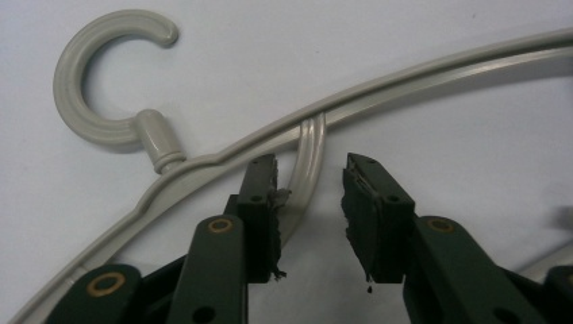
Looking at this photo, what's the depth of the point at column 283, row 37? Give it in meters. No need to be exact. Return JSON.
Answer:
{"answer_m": 0.12}
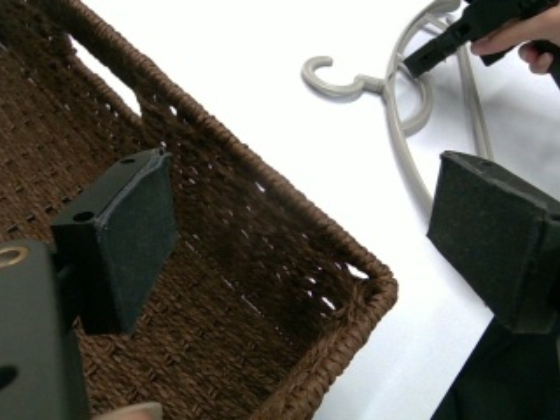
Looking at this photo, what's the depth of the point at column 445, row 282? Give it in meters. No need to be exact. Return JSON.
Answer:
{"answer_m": 0.28}
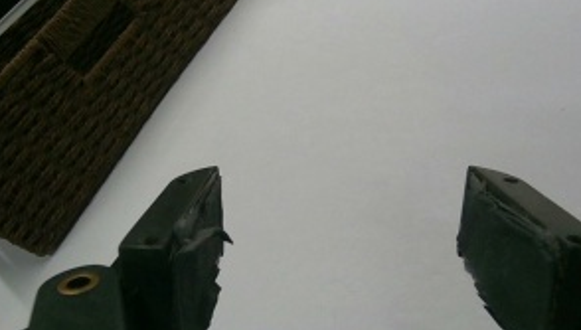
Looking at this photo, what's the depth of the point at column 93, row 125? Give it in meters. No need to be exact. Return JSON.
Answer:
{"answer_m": 0.40}
